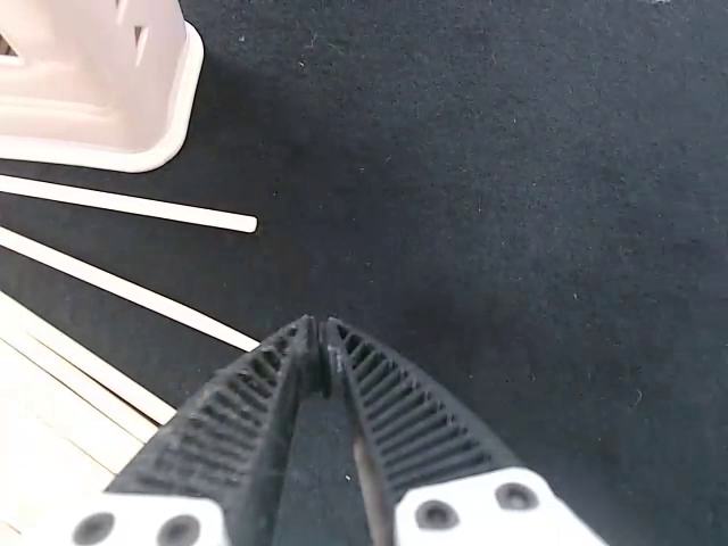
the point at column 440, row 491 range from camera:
8.1 centimeters
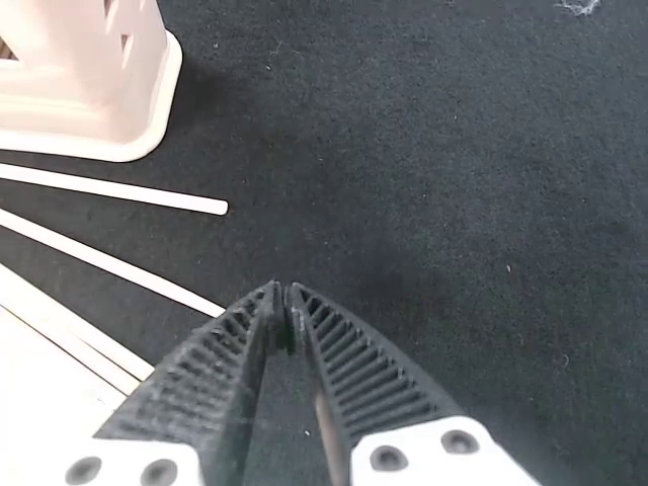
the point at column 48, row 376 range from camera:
17.2 centimeters
